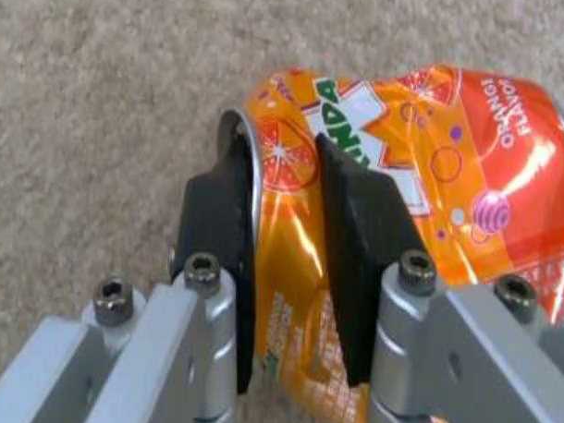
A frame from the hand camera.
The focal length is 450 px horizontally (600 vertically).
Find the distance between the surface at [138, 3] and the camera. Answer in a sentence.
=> It's 0.172 meters away.
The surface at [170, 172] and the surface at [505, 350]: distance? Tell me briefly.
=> About 0.114 meters.
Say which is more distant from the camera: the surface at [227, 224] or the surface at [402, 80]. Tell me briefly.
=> Probably the surface at [402, 80].
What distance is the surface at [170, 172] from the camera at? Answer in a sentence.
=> It's 0.154 meters away.
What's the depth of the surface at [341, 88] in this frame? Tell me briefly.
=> 0.144 meters, roughly.
